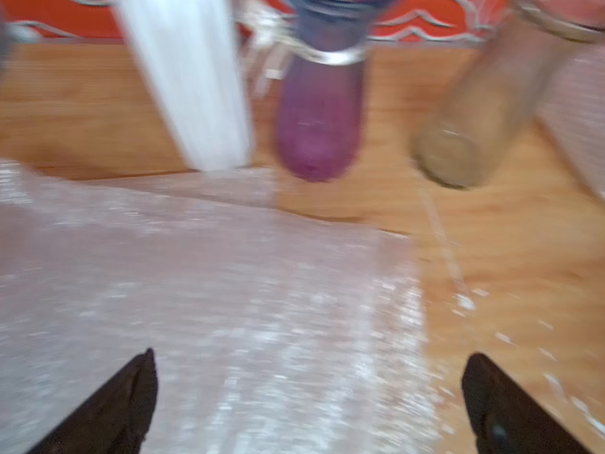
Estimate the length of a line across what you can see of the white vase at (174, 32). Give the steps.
Actual span ≈ 7.6 cm
Opposite edges: (131, 49), (231, 11)
Span in pixels = √((231 − 131)² + (49 − 11)²) = 107 px
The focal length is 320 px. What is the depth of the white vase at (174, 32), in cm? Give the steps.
Depth = focal length × actual span / span in pixels = 320 × 7.6 / 107 = 22.7 cm
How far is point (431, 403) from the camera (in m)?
0.290
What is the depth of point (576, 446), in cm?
6.4
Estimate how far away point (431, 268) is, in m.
0.347
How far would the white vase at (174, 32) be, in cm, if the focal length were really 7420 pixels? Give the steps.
Depth = focal length × actual span / span in pixels = 7420 × 7.6 / 107 = 527.0 cm
